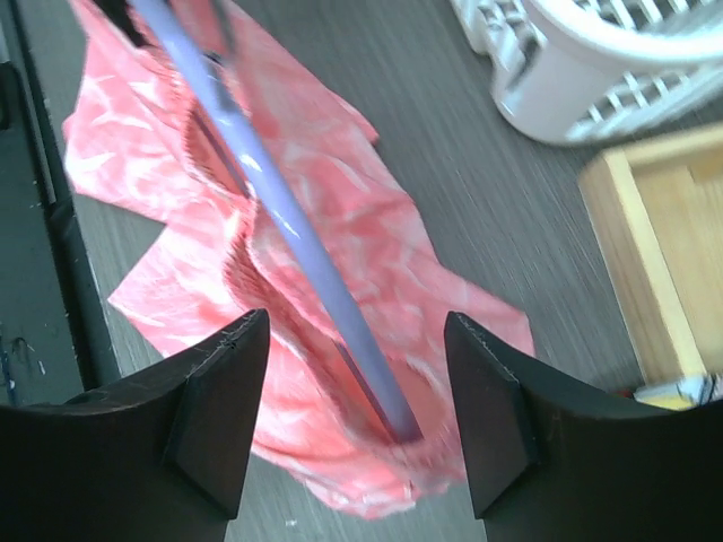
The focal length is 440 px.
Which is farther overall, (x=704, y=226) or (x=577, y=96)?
(x=704, y=226)

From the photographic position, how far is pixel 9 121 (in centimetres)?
41.5

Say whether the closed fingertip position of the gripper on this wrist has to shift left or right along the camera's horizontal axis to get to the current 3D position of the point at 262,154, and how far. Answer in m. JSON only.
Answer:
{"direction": "left", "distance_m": 0.034}

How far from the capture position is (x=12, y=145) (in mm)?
411

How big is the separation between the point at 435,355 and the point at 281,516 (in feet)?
0.600

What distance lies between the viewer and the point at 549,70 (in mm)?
291

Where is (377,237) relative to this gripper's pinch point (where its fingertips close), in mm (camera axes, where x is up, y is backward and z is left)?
(43, -191, -14)

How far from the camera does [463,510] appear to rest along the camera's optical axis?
1.117 ft

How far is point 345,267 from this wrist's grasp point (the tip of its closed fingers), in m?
0.176

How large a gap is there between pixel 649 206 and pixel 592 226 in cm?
5.1

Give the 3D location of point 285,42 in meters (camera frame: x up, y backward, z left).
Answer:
(0.219, -0.421, 0.075)

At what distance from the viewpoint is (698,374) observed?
0.303 m

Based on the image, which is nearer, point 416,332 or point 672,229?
point 416,332

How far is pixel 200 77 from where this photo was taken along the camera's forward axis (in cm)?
16.1

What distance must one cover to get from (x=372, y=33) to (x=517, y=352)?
0.402 m

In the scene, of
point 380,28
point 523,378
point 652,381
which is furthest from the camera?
point 380,28

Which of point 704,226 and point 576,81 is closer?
point 576,81

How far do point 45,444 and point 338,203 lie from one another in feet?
0.973

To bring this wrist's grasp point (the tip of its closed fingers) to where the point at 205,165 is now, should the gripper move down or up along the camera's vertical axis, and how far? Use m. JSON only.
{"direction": "up", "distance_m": 0.075}

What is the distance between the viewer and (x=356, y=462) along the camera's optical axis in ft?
1.044

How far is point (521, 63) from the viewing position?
1.031 ft

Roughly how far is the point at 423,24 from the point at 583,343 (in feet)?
1.068

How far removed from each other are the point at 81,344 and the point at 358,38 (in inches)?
14.80

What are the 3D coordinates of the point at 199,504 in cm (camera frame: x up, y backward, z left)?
(-4.7, -8.9, 3.3)

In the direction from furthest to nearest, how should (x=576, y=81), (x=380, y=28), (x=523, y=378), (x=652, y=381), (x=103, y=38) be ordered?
1. (x=380, y=28)
2. (x=652, y=381)
3. (x=576, y=81)
4. (x=103, y=38)
5. (x=523, y=378)

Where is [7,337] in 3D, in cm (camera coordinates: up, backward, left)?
(-5.7, -37.7, 30.6)

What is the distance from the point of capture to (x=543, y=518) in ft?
0.239
